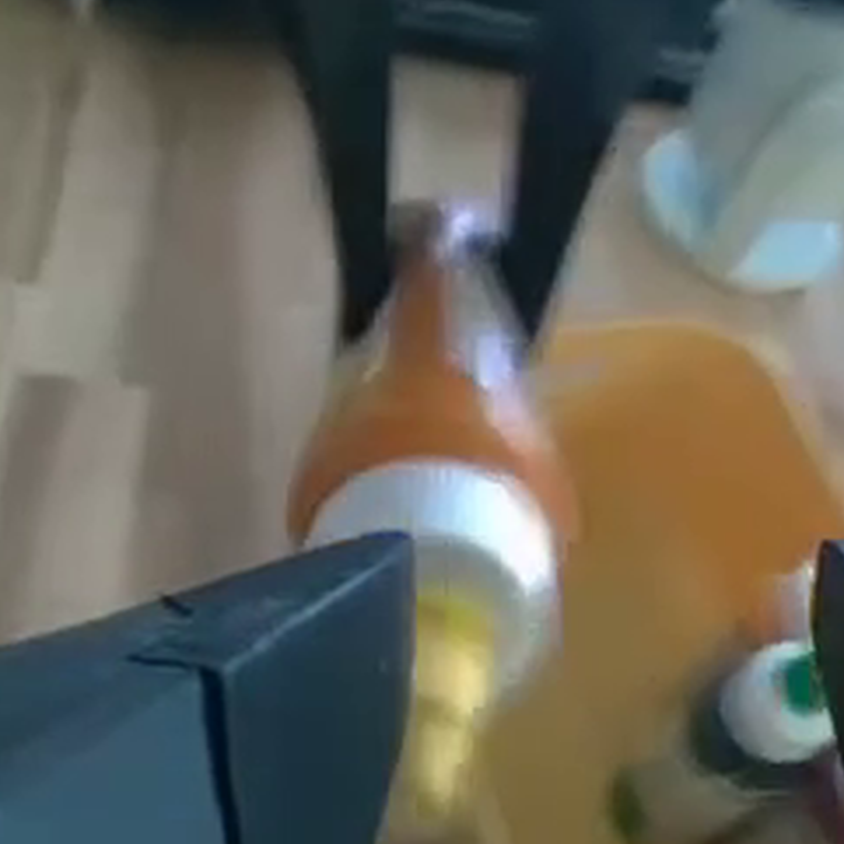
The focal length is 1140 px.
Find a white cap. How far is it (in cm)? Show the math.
Location: (768, 702)
Edge pixels: (757, 648), (788, 763)
Apparent size = sqrt((788 - 757)**2 + (763 - 648)**2) = 119 px
Real size ~ 3.0 cm
Distance from the camera = focal length * real size / apparent size = 1140 * 3.0 / 119 = 28.7 cm
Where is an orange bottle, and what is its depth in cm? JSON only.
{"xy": [436, 467], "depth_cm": 12.6}
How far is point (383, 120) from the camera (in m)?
0.167
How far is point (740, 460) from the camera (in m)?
0.391
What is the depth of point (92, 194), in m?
0.446
